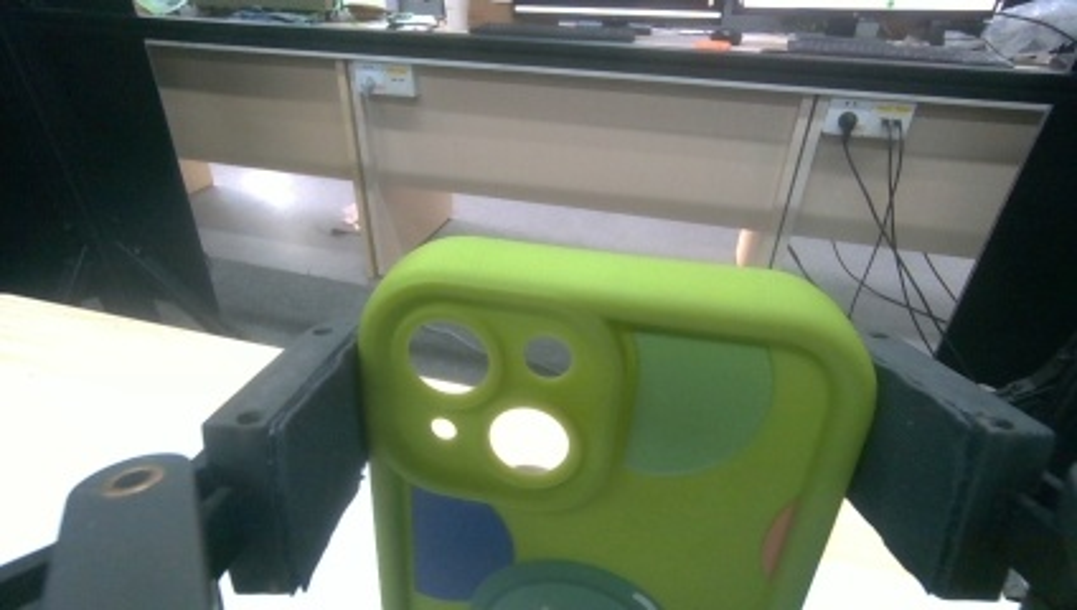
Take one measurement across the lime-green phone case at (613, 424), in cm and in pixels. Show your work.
True span ≈ 7.7 cm
Endpoints: (369, 424), (867, 424)
Apparent span = 867 - 369 = 498 px
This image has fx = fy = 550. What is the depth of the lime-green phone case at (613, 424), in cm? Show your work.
Depth = focal length × true span / apparent span = 550 × 7.7 / 498 = 8.5 cm
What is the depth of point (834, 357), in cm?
7.6
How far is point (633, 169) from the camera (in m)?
1.459
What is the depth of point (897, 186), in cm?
128.6
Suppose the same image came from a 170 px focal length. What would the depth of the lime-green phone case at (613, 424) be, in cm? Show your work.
Depth = focal length × true span / apparent span = 170 × 7.7 / 498 = 2.6 cm
